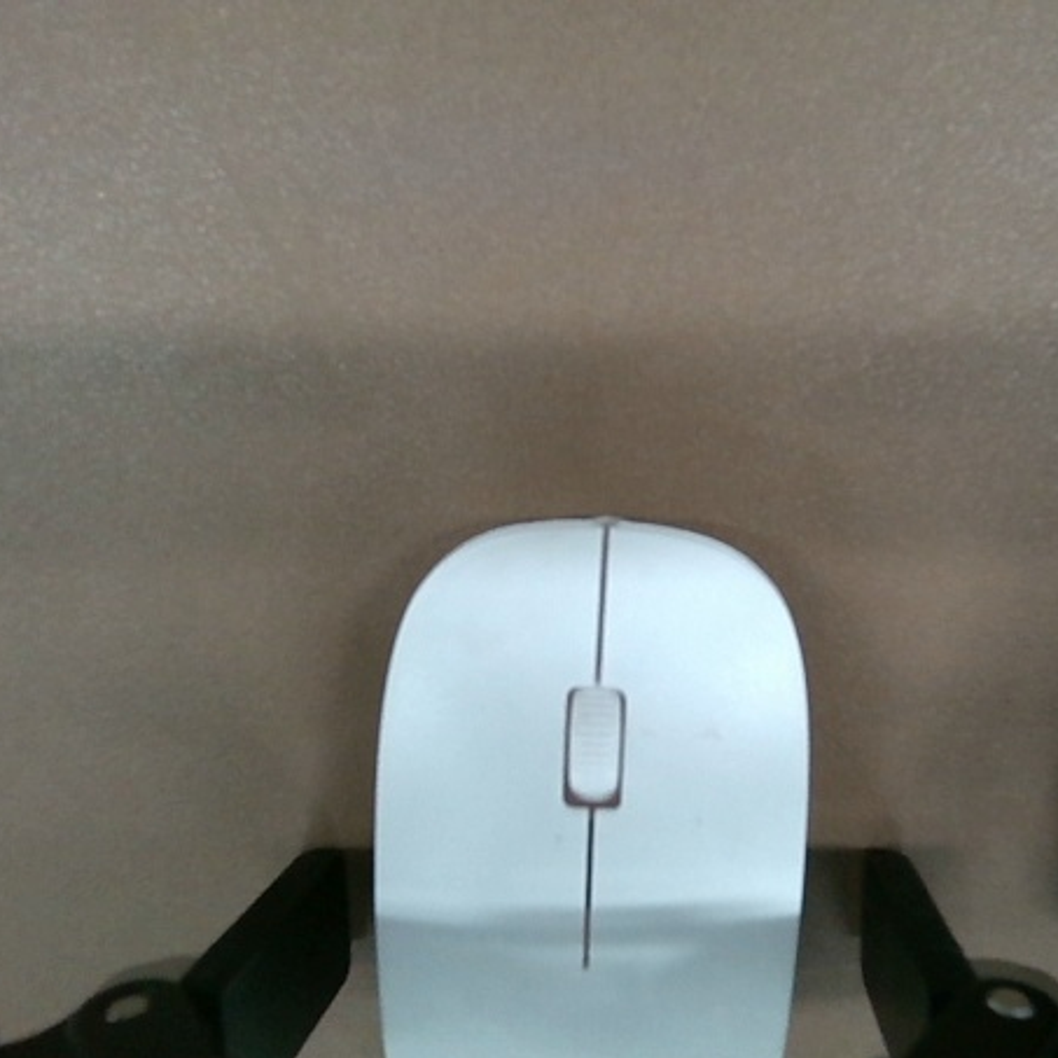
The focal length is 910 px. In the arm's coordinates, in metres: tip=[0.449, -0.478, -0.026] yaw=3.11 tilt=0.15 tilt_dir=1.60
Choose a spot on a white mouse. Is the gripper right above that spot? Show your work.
White mouse: at (592, 820)
Going straight down, the gripper lands at: (606, 912)
Error right in the picture ≈ 0.002 m
Error up in the picture ≈ 0.043 m
Picture right, in the arm's axes = (cos(yaw), sin(yaw)) = (cos(3.11), sin(3.11)) = (-1.000, 0.032)
Picture up, in the arm's axes = (-sin(yaw), cos(yaw)) = (-0.032, -1.000)
Move = error right × picture right + error up × picture up = 0.002 × (-1.000, 0.032) + 0.043 × (-0.032, -1.000) = (-0.003, -0.043) m
Target = tip + move = (0.449, -0.478) + (-0.003, -0.043) = (0.446, -0.521) m
Length of the move = √((-0.003)² + (-0.043)²) = 0.043 m
Lined up (within 0.02 m)? 0.043 ≥ 0.02, so no
